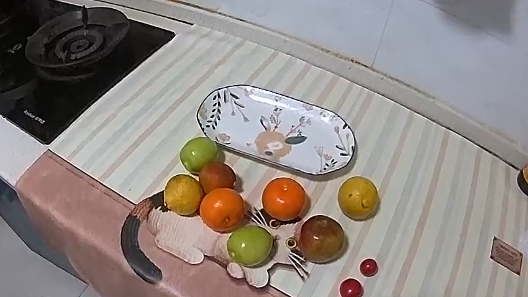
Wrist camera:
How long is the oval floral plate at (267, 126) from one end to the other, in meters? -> 0.278 m
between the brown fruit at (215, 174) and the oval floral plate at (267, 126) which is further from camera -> the oval floral plate
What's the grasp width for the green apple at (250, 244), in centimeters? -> 6.1 cm
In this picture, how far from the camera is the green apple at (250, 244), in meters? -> 0.498 m
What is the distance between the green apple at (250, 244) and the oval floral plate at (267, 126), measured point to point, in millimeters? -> 249 mm
